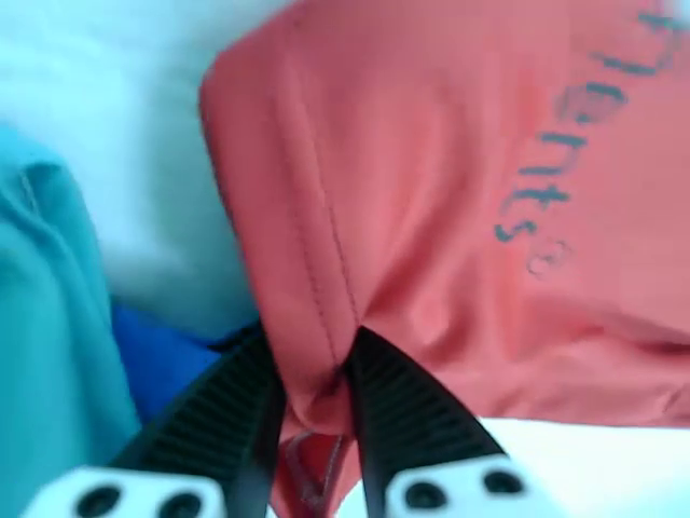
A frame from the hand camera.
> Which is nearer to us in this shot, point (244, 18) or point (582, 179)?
In the comparison between point (244, 18) and point (582, 179), the closer to the camera is point (244, 18).
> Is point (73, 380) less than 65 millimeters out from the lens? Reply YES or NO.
NO
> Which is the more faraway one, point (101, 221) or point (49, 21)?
Given point (101, 221) and point (49, 21), the farther one from the lens is point (101, 221).
